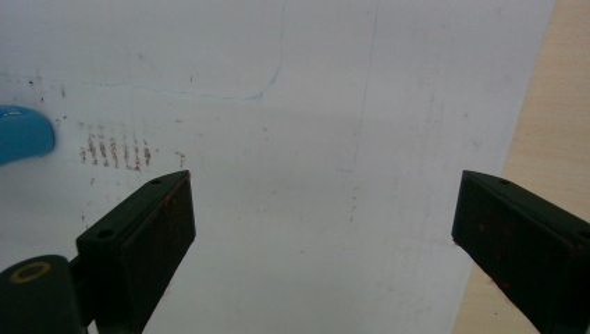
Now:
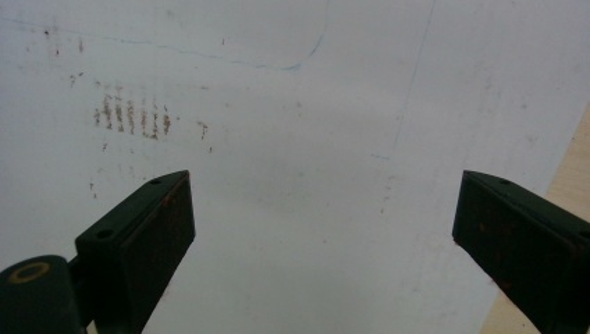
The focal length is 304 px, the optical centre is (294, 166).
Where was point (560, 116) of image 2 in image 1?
[498, 121]
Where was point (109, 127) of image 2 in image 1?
[95, 163]
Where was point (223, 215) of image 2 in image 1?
[207, 235]
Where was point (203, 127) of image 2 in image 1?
[181, 156]
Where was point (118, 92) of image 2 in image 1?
[101, 131]
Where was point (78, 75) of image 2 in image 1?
[63, 118]
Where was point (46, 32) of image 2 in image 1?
[31, 82]
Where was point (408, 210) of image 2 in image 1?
[375, 217]
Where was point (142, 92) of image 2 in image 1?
[122, 129]
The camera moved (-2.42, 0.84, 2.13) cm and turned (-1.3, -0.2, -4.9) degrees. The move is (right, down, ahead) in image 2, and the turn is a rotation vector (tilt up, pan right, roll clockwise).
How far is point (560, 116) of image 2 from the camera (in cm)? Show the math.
Same point in image 1: (498, 121)
Lens distortion: small
Without the rotation = (498, 121) rotated by (1.3, 0.2, 4.9) degrees = (504, 132)
Parallax in x = 504 - 560 = -56 px
Pixels from centre = 504 - 294 = 210 px
Depth = (focal length · move right - pixels from centre · move ahead) / parallax = (304 · (-2.42) - 210 · 2.13) / (-56) = (-735.68 - 447.3) / (-56) = -1182.98 / (-56) = 21.1 cm
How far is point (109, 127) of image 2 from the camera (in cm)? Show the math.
Same point in image 1: (95, 163)
Lens distortion: small
Without the rotation = (95, 163) rotated by (1.3, 0.2, 4.9) degrees = (98, 139)
Parallax in y = 139 - 127 = 12 px
Pixels from centre = 139 - 166 = -27 px
Depth = (focal length · move down - pixels from centre · move ahead) / parallax = (304 · 0.84 - (-27) · 2.13) / 12 = (255.36 - (-57.51)) / 12 = 312.87 / 12 = 26.1 cm
